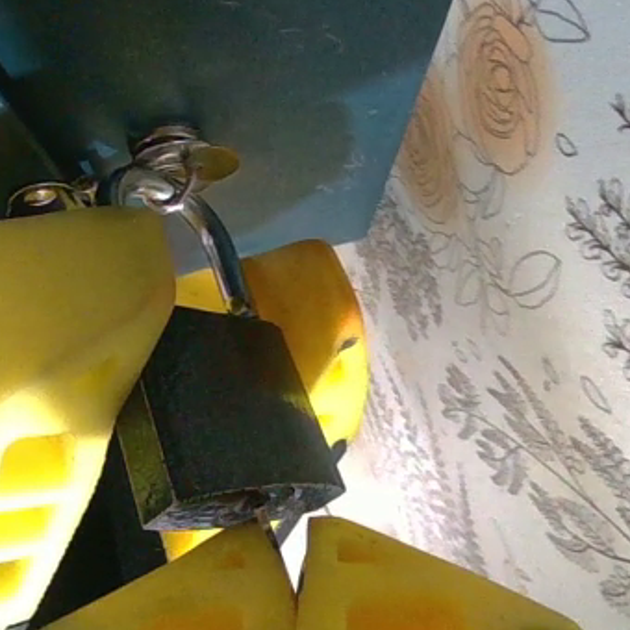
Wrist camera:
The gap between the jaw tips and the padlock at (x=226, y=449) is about 2 centimeters.
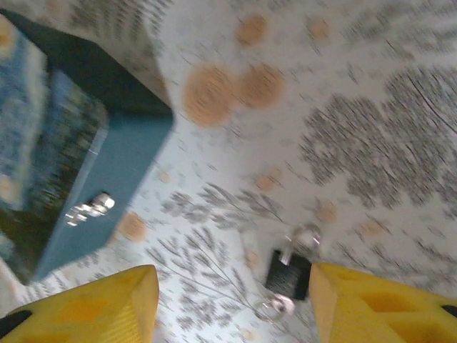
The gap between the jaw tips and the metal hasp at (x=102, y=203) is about 16 centimeters.
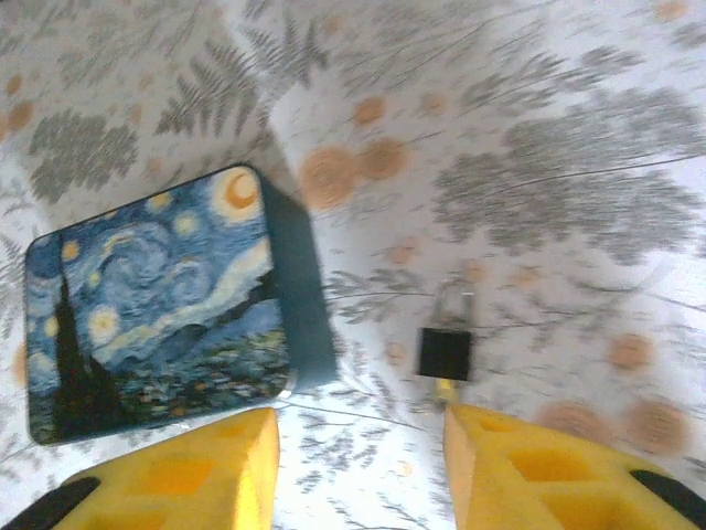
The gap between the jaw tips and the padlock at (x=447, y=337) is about 17 centimeters.
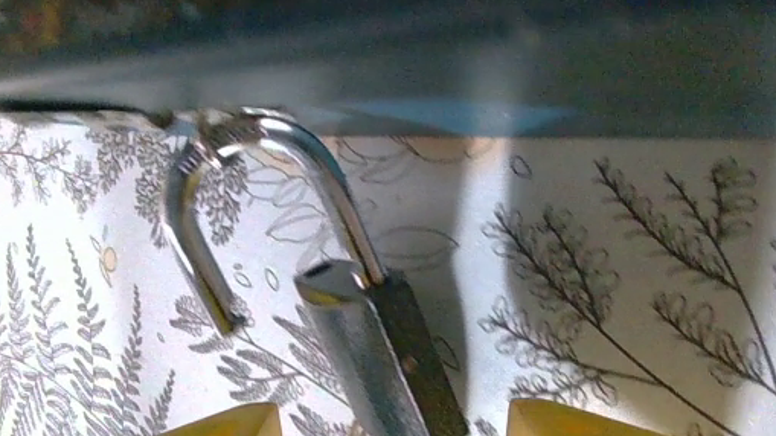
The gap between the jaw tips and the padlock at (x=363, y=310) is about 2 centimeters.
